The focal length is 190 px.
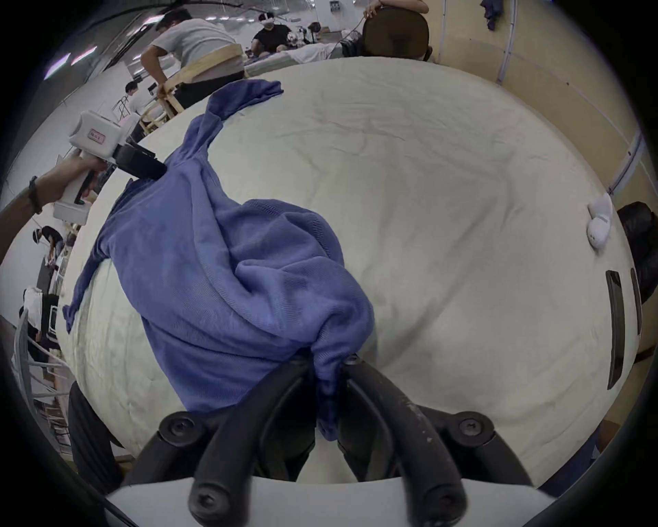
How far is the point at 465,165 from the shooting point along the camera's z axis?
13.8cm

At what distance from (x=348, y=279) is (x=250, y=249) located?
2.67 inches

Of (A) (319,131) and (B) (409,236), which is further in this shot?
(A) (319,131)

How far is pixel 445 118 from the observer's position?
17.7 centimetres

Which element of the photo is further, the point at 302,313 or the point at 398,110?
the point at 398,110

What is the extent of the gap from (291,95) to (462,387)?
450 mm

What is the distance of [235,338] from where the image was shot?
0.333 feet

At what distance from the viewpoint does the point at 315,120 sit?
0.198 metres

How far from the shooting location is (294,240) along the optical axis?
0.119 metres

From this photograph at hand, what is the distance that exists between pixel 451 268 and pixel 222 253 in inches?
5.95

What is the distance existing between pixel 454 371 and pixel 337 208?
0.416ft

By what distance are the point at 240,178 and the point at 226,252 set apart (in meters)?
0.089

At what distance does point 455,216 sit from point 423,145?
0.295ft

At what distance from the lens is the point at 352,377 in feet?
0.246

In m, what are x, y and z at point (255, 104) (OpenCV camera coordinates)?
(-0.144, -0.309, 0.277)

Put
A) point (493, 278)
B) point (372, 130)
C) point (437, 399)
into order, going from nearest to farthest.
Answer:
point (437, 399) < point (493, 278) < point (372, 130)

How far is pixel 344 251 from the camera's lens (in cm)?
12.0

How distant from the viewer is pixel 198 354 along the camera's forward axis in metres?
0.104

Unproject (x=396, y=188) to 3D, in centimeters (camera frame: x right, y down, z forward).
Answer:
(5.1, -5.7, 13.4)

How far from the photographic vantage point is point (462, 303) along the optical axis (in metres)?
0.095

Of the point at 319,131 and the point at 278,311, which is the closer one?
the point at 278,311

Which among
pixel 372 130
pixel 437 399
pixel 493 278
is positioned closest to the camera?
pixel 437 399

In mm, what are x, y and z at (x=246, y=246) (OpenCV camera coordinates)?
(-56, -12, 123)
